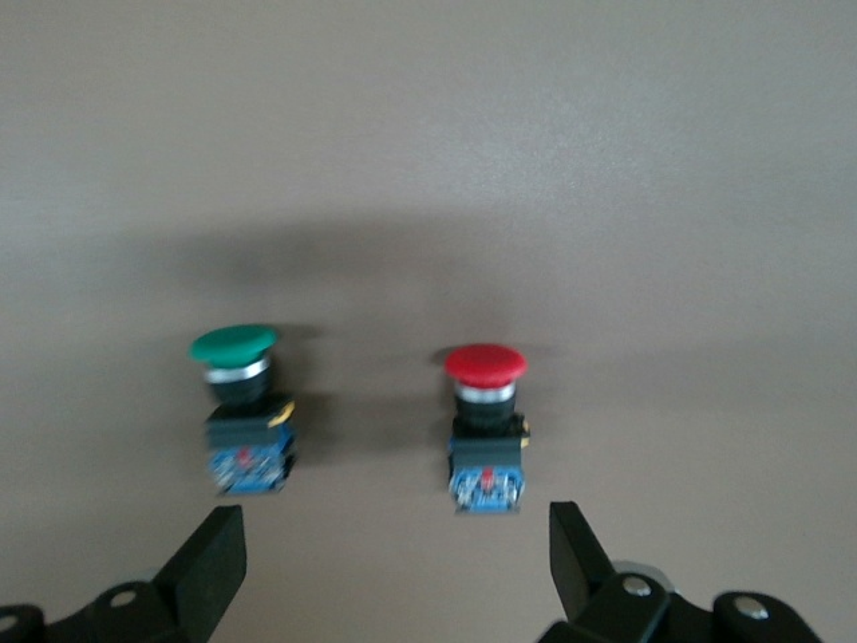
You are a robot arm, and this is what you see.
Suppose the green-capped button at column 233, row 347 moved straight down the image without any sideways drift. Would it end up in the right half of the frame?
A. yes
B. no
B.
Is it accurate to tell a viewer of this photo that the red cap at column 477, row 365 sits on the right side of the green-capped button at column 233, row 347?
A. yes
B. no
A.
